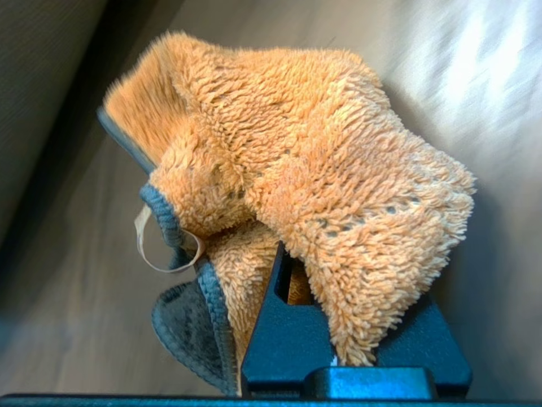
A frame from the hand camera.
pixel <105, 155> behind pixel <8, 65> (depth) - 4.4 cm
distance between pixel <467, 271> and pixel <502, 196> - 3.4 cm
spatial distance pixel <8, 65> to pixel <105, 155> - 8.1 cm
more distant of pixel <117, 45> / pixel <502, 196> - pixel <117, 45>
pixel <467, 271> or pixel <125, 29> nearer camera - pixel <467, 271>
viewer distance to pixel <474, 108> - 14.7 cm
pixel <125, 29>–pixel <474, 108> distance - 25.9 cm
